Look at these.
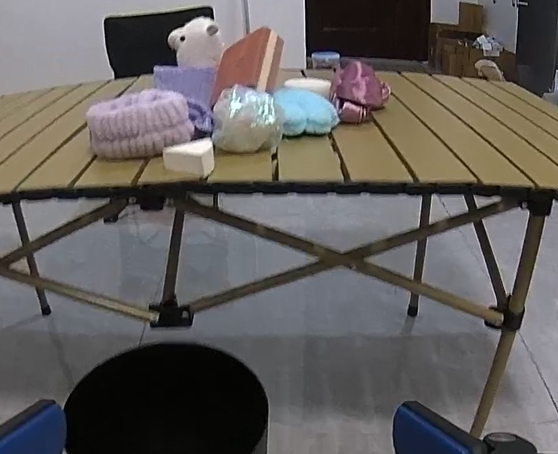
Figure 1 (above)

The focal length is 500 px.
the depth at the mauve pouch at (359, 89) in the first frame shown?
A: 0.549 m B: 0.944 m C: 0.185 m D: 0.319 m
A
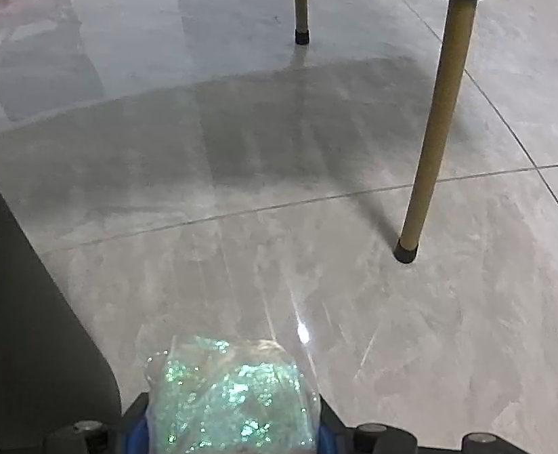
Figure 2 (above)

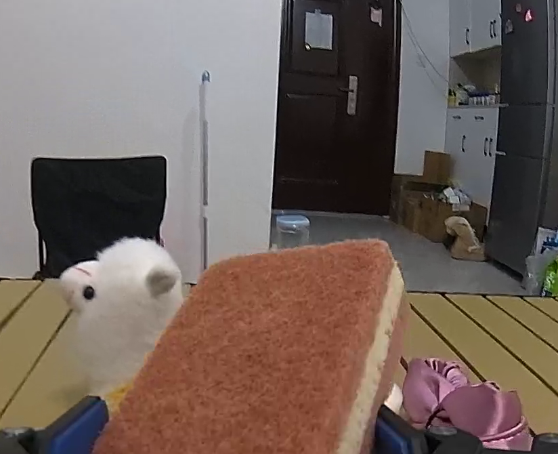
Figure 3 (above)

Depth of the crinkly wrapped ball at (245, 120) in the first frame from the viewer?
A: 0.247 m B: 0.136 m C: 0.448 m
C
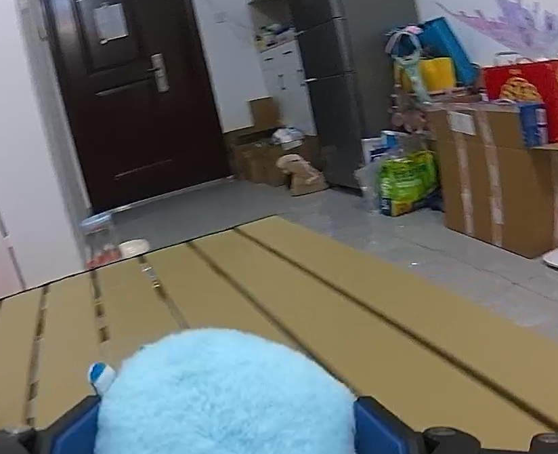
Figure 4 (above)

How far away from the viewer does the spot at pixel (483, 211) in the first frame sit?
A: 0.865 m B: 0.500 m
B
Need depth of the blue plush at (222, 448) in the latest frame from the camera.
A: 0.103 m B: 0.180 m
A
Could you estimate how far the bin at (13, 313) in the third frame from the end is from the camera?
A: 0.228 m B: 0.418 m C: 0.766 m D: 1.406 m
A
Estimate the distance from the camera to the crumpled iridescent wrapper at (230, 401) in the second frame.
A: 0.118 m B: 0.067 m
A
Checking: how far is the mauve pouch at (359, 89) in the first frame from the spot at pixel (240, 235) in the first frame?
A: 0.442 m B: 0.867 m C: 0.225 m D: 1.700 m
B
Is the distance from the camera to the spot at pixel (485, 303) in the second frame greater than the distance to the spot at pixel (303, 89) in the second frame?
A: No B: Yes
A
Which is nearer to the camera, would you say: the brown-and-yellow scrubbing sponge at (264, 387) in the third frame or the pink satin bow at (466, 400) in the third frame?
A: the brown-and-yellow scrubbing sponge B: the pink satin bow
A
